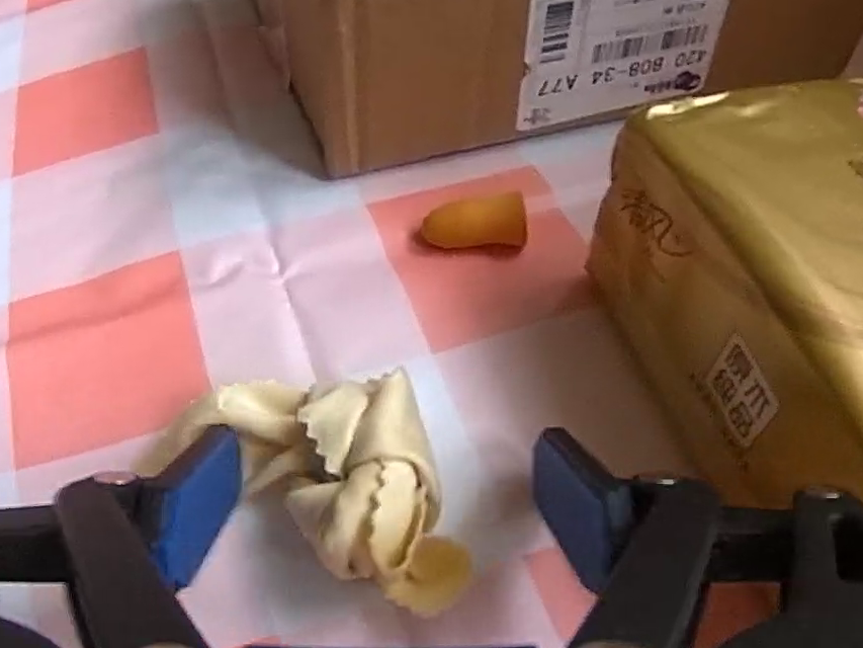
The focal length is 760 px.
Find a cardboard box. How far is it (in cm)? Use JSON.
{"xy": [411, 69], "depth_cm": 20.1}
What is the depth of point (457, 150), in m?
0.234
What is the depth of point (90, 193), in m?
0.230
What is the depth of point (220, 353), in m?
0.190
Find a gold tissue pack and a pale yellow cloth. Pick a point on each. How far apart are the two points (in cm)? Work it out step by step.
Gold tissue pack: pixel (828, 298), depth ~ 12.4 cm
Pale yellow cloth: pixel (349, 449), depth ~ 13.6 cm
Offset across the image ~ 9.3 cm
Depth offset = 13.6 - 12.4 = 1.2 cm
Total distance = sqrt(offset across the image**2 + depth offset**2) = sqrt(9.3**2 + 1.2**2) = 9.4 cm
